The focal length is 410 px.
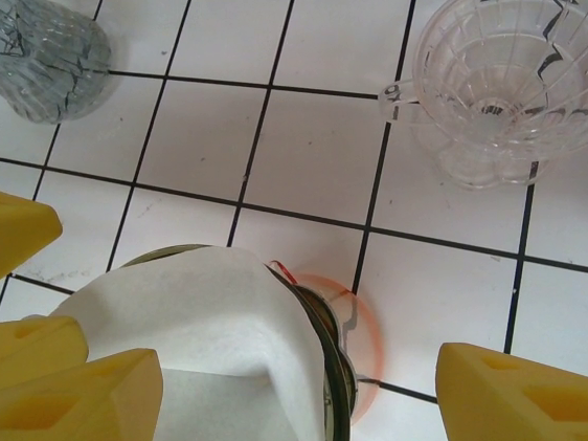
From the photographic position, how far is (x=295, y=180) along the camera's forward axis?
1.032 feet

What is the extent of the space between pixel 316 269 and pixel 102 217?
0.19 metres

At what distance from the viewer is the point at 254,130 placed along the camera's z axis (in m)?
0.33

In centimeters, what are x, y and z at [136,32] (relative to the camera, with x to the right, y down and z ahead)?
(-14.8, -17.6, 38.1)

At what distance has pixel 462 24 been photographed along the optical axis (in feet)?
0.75

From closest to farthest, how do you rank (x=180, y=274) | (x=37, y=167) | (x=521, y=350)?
(x=180, y=274) → (x=521, y=350) → (x=37, y=167)

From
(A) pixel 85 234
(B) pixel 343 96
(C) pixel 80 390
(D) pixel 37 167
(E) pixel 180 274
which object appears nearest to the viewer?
(C) pixel 80 390

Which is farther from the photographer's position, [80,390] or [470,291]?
[470,291]

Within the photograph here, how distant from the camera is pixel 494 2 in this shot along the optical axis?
8.90 inches

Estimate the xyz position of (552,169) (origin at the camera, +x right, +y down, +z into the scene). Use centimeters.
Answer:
(17.0, -3.4, 27.2)

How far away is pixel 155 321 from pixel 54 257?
0.28m

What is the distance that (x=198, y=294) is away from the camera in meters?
0.12

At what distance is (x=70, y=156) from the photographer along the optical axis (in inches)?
14.60

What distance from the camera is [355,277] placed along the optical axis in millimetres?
290

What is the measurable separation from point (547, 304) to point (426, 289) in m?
0.07

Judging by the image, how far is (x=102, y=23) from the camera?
0.39m

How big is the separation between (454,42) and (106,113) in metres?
0.30

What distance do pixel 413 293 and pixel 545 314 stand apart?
3.13 inches

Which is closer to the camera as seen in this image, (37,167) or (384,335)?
(384,335)

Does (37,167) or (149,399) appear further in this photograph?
(37,167)

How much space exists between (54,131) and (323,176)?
262mm

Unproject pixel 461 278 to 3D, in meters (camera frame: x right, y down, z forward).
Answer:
(0.111, 0.038, 0.273)

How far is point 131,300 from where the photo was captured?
0.419 ft
